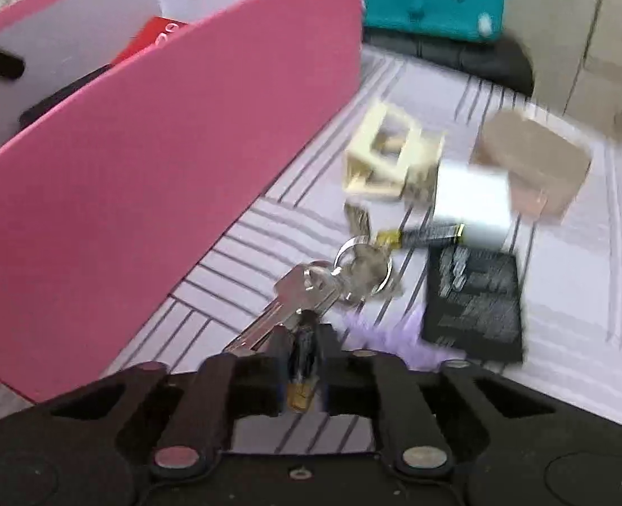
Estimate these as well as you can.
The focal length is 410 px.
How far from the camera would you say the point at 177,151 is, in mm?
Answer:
About 152 millimetres
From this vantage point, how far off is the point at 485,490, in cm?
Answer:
About 4.8 centimetres
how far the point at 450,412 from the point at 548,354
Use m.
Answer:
About 0.127 metres
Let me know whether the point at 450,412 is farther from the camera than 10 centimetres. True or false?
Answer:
False
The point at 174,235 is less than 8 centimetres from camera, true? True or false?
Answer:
False
